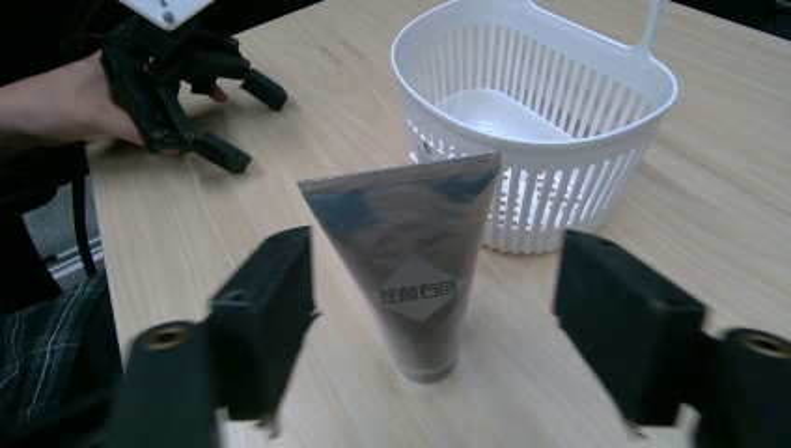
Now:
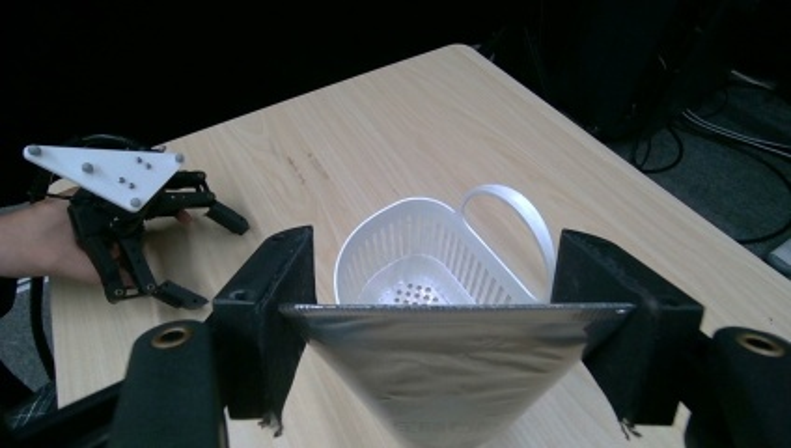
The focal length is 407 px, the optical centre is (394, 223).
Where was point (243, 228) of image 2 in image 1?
[281, 99]
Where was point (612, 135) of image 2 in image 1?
hidden
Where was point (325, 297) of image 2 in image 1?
[375, 150]
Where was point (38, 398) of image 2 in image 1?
[87, 280]
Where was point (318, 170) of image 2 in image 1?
[353, 53]
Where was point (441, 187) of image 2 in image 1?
hidden
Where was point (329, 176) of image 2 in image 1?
[365, 56]
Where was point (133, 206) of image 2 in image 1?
[166, 21]
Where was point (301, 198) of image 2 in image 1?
[338, 76]
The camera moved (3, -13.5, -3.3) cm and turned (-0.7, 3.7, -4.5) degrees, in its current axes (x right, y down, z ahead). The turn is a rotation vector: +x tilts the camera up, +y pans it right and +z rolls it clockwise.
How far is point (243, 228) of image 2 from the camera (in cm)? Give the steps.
In image 1: (281, 99)
Lens distortion: small
Without the rotation = (281, 99) rotated by (0.7, -3.7, 4.5) degrees = (262, 81)
Parallax in y = 81 - 228 = -147 px
Pixels from centre = 81 - 223 = -142 px
Depth = (focal length · move down - pixels from centre · move ahead) / parallax = (407 · (-13.5) - (-142) · (-3.3)) / (-147) = (-5494.5 - 468.6) / (-147) = -5963.1 / (-147) = 40.6 cm
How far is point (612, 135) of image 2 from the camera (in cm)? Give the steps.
In image 1: hidden, so can't triangulate
Depth ≈ 136.3 cm
